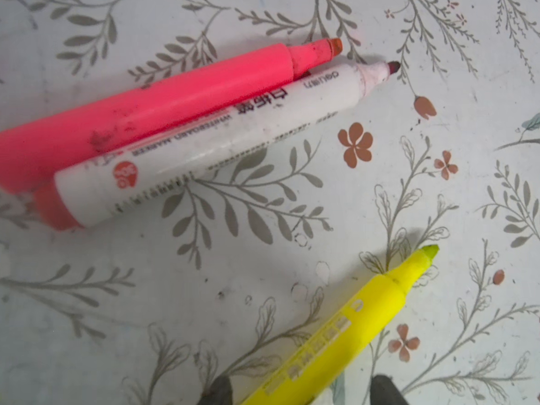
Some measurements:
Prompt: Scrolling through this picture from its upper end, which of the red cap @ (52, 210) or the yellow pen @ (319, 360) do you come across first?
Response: the red cap

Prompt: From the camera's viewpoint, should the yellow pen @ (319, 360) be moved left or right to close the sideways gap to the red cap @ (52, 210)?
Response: left

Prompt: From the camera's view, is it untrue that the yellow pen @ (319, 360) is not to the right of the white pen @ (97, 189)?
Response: yes

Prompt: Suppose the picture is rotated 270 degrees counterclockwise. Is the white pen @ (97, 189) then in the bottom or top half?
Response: top

